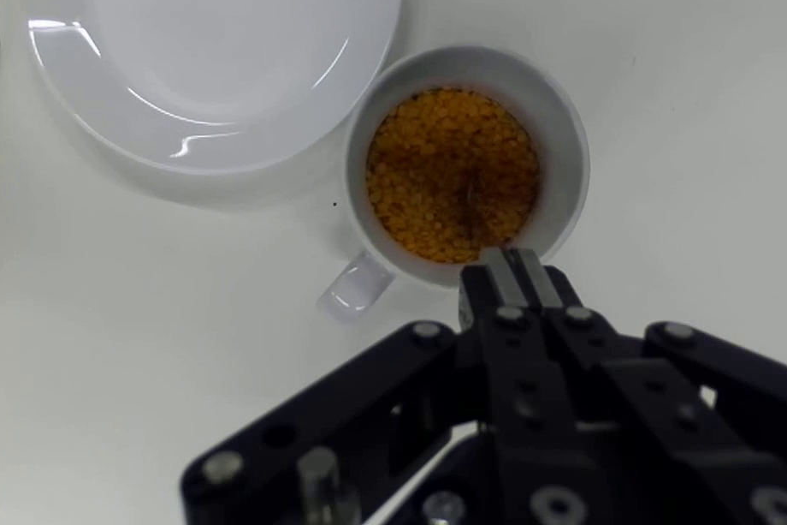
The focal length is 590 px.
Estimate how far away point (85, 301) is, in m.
0.307
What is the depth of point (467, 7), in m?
0.302
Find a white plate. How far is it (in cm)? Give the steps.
Position in the image: (210, 12)
Edge pixels: (32, 40), (390, 40)
Size in the image = 390 - 32 = 358 px
Actual size ~ 18.0 cm
Depth = focal length * actual size / size in the image = 590 * 18.0 / 358 = 29.7 cm
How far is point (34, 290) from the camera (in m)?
0.307
